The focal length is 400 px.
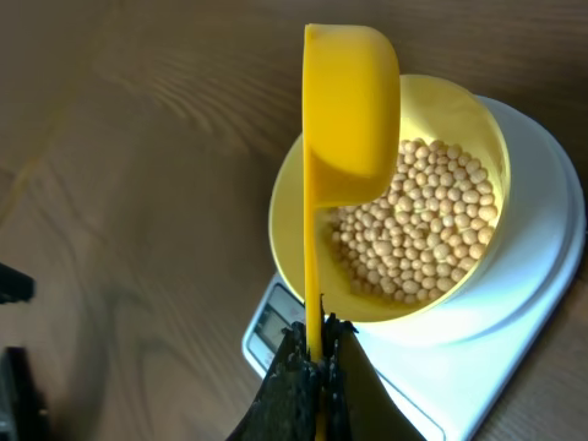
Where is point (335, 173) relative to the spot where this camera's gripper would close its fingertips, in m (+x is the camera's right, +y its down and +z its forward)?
(0.009, -0.048, 0.019)

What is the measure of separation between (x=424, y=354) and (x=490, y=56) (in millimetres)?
194

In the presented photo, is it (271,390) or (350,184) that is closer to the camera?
(271,390)

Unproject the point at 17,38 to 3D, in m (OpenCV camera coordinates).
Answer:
(-0.482, -0.318, 0.704)

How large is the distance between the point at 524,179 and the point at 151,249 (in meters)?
0.366

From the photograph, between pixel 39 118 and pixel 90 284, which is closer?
pixel 90 284

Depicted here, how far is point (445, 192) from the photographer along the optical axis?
196mm

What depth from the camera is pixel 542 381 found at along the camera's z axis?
18.6 centimetres

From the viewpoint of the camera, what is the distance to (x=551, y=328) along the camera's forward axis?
7.46 inches

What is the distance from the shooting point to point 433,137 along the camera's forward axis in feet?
0.682

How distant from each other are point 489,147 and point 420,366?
4.46 inches

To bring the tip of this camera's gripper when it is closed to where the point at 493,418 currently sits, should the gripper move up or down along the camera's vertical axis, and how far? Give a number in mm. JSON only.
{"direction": "down", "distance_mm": 64}

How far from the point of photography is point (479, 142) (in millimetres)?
178

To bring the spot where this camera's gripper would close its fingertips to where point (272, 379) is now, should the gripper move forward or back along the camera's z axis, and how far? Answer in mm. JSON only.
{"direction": "back", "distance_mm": 19}

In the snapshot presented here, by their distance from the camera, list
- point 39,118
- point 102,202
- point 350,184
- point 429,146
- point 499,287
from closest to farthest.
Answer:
point 350,184
point 499,287
point 429,146
point 102,202
point 39,118

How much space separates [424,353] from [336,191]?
12.6cm

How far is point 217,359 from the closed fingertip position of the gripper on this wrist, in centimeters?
25.0

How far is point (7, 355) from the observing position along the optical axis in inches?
21.17

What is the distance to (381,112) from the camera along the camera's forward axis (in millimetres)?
114

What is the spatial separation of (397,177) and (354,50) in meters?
0.108

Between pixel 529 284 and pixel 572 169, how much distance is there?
0.063 metres

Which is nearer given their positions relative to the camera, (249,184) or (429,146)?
(429,146)

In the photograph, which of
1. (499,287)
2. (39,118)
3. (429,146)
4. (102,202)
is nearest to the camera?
(499,287)

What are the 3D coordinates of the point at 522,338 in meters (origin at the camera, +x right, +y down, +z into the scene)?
(0.105, 0.054, 0.177)

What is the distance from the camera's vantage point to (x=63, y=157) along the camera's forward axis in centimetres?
69.1

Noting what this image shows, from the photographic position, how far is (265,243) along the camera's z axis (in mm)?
329

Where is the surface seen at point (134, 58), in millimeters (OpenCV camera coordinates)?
(-253, -258, 636)
